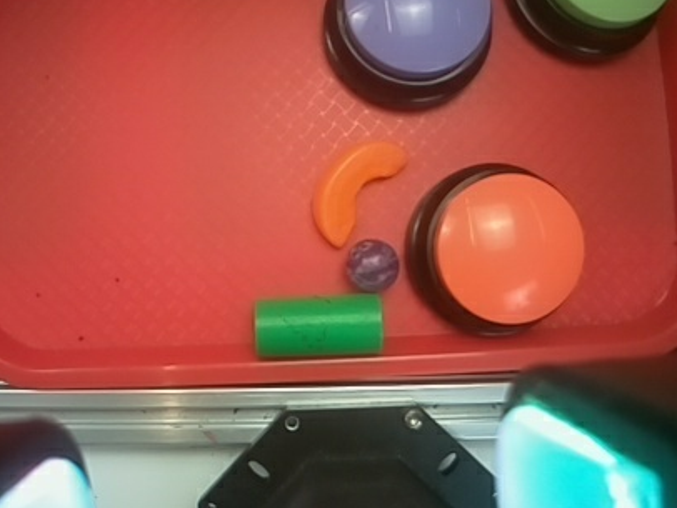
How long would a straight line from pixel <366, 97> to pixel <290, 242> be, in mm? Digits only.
87
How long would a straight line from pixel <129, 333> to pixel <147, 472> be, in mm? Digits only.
71
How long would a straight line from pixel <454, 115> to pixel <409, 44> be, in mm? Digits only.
52
